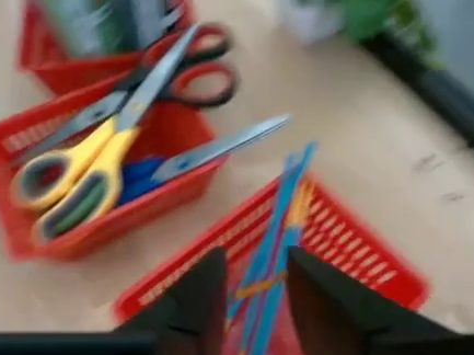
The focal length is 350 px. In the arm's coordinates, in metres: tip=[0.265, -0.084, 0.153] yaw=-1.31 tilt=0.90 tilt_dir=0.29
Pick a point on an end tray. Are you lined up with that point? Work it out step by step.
End tray: pixel (349, 258)
Spot straight below the gripper: (243, 336)
Gap right in the picture ≈ 0.072 m
Gap up in the picture ≈ 0.047 m
Picture right, in the arm's axes = (cos(yaw), sin(yaw)) = (cos(-1.31), sin(-1.31)) = (0.258, -0.966)
Picture up, in the arm's axes = (-sin(yaw), cos(yaw)) = (0.966, 0.258)
Move = gap right * picture right + gap up * picture up = 0.072 * (0.258, -0.966) + 0.047 * (0.966, 0.258) = (0.064, -0.057) m
New position = tip + move = (0.265, -0.084) + (0.064, -0.057) = (0.329, -0.141) m
Distance to move = sqrt(0.064^2 + (-0.057)^2) = 0.086 m
Lined up (within 0.02 m)? 0.086 >= 0.02, so no
